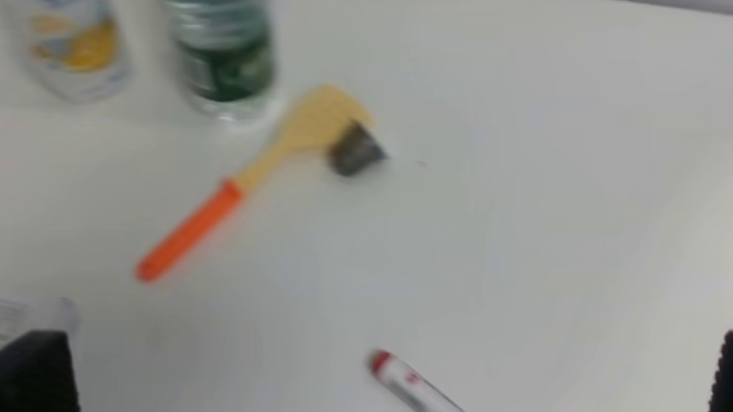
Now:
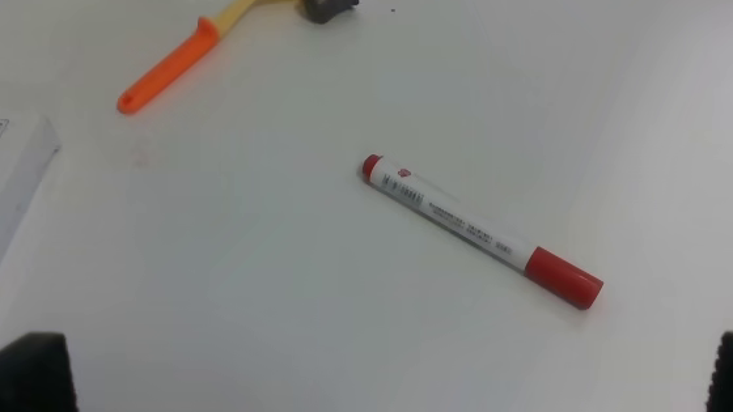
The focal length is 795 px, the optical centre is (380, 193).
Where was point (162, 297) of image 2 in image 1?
out of view
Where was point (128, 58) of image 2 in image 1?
[154, 208]
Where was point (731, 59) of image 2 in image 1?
out of view
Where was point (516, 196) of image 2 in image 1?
[524, 403]
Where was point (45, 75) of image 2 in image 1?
[71, 225]
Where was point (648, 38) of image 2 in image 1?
[681, 215]
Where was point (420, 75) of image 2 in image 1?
[442, 246]
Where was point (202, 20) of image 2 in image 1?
[226, 181]
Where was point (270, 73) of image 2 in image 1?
[292, 235]
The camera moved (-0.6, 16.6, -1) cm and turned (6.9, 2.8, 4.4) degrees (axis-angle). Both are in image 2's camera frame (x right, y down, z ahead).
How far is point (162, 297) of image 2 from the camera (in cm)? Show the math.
Same point in image 1: out of view, so can't triangulate
Depth by eye ≈ 40.8 cm
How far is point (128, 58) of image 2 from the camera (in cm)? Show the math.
Same point in image 1: (154, 208)
Lens distortion: small
With the camera's turn undone = (154, 208) rotated by (-6.9, -2.8, -4.4) degrees = (114, 325)
Parallax in y = 325 − 58 = 267 px
Pixels from centre = 325 − 193 = 132 px
Depth = (focal length × move down − pixels from centre × move ahead) ÷ parallax = (795 × 16.6 − 132 × (-1)) ÷ 267 = (13197 − (-132)) ÷ 267 = 13329 ÷ 267 = 49.9 cm
